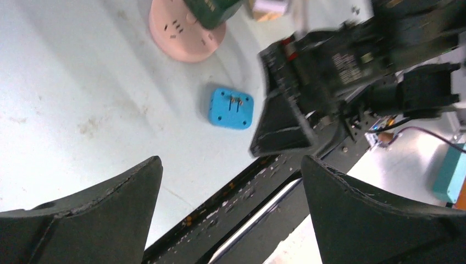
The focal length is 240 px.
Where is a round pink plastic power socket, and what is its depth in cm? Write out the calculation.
Position in the image: (189, 42)
Edge pixels: (149, 13), (215, 49)
Apparent size = √((215 - 149)² + (49 - 13)²) = 75 px
Real size ≈ 9.1 cm
Distance = focal length · real size / apparent size = 240 · 9.1 / 75 = 29.1 cm
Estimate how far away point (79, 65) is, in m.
0.278
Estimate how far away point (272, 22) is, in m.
0.399
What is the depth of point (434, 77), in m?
0.363
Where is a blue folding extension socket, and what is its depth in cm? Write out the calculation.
Position in the image: (232, 104)
Edge pixels: (210, 105), (252, 112)
Apparent size = √((252 - 210)² + (112 - 105)²) = 43 px
Real size ≈ 6.5 cm
Distance = focal length · real size / apparent size = 240 · 6.5 / 43 = 36.3 cm
